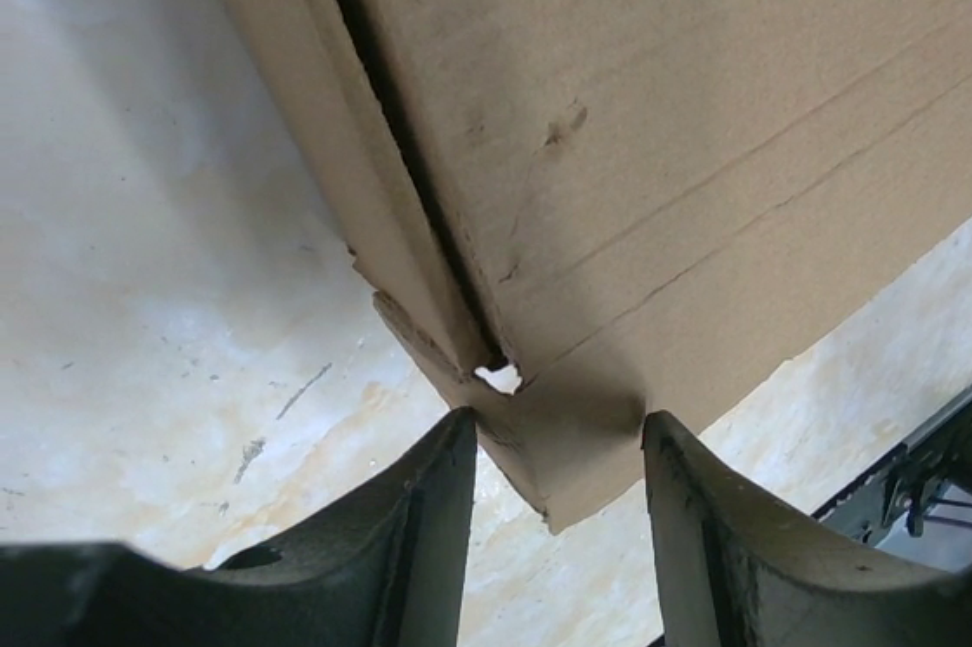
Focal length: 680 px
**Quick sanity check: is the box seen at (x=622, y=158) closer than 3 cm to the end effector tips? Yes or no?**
No

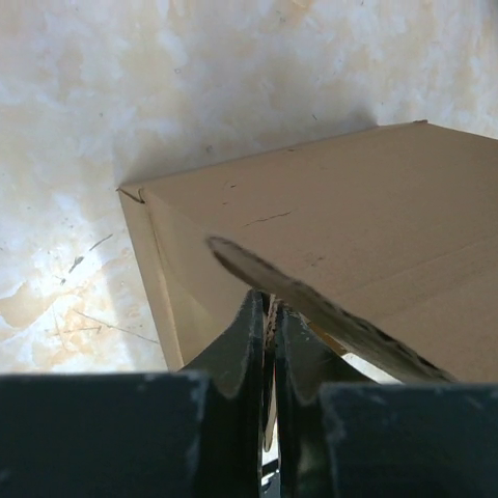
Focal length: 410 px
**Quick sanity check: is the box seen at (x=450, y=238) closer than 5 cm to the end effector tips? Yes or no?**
No

